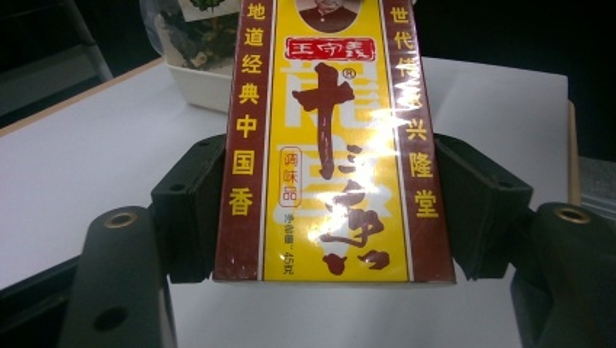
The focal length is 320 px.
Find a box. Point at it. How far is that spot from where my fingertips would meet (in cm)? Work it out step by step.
Where the fingertips would meet: at (322, 160), depth ≈ 10.8 cm
Box: at (331, 213), depth ≈ 7.4 cm
Forward = object depth - fingertip depth = 7.4 - 10.8 = -3.4 cm
Right of the fingertips ≈ 0.1 cm
Down from the fingertips ≈ 1.4 cm
Total distance = sqrt(forward^2 + right^2 + down^2) = sqrt((-3.4)^2 + 0.1^2 + 1.4^2) = 3.7 cm
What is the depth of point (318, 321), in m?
0.165
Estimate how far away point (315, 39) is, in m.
0.092
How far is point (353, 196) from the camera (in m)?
0.076
